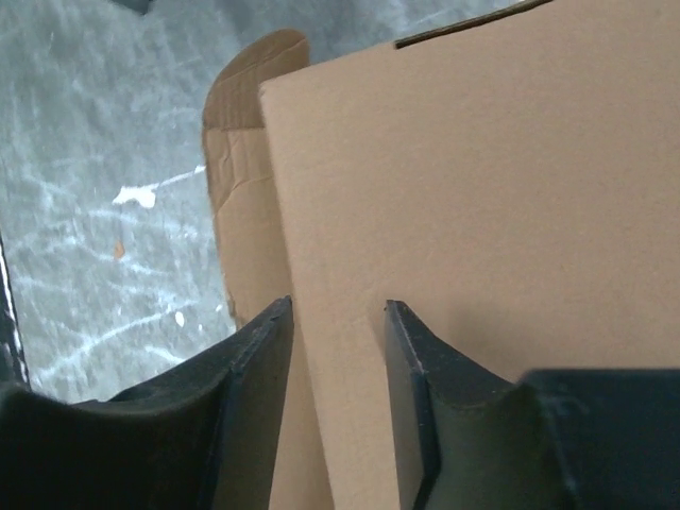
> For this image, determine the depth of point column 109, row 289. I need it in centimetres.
30.6 cm.
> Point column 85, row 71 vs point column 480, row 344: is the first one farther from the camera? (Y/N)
Y.
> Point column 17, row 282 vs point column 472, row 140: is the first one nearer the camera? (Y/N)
N.
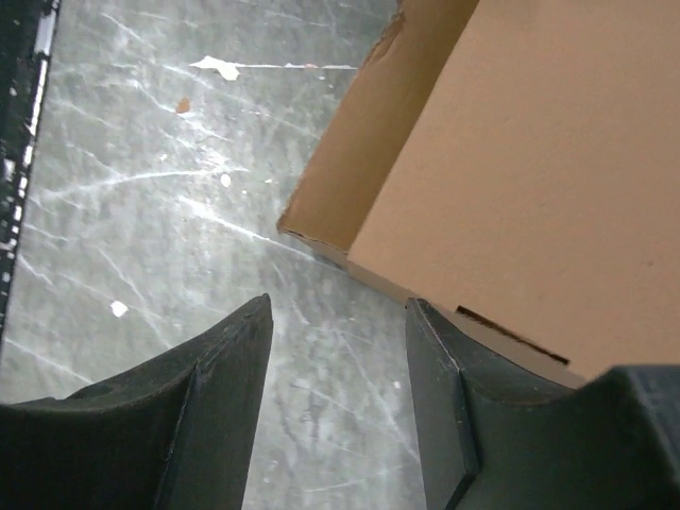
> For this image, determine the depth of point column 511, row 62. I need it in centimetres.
24.6 cm.
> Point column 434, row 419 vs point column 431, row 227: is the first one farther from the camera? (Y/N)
N.
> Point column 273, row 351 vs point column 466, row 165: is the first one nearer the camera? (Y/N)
N.
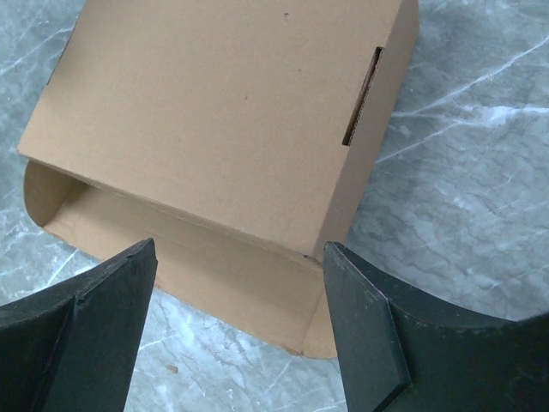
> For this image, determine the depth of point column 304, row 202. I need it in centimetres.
19.4 cm.
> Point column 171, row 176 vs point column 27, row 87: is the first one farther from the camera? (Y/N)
N.
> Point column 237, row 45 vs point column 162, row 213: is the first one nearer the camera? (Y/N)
Y.
